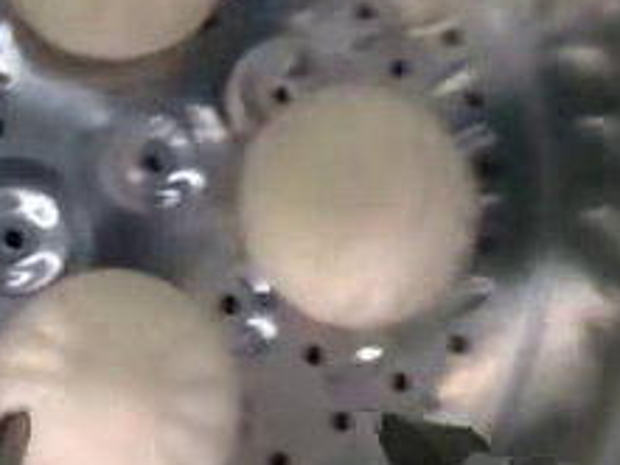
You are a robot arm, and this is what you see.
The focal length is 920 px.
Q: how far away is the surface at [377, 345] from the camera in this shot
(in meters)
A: 0.310 meters
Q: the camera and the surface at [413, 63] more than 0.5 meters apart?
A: nope
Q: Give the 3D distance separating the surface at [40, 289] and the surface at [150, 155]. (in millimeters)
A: 56 millimeters
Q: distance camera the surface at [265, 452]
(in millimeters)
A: 297 millimeters
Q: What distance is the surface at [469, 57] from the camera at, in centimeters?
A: 33.3 centimeters
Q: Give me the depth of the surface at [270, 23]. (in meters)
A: 0.314 meters
